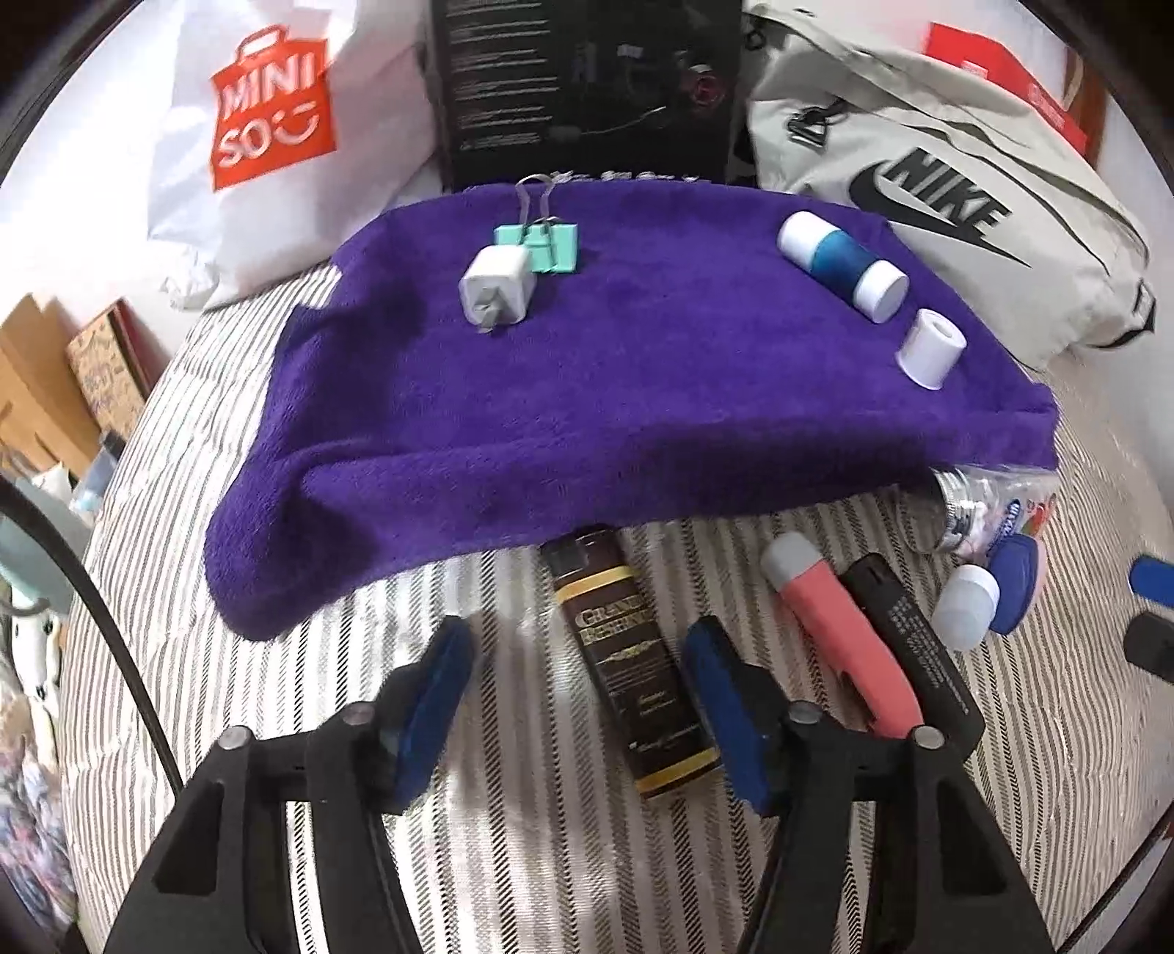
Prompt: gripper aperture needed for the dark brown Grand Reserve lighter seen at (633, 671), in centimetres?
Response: 2.1 cm

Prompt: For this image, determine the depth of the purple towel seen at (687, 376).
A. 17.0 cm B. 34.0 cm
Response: A.

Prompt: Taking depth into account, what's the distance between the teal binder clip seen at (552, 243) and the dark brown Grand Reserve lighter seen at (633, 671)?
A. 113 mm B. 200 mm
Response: B.

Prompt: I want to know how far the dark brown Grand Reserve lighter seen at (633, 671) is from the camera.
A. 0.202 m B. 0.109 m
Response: B.

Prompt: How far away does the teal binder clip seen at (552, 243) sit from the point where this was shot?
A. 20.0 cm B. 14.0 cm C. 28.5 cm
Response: A.

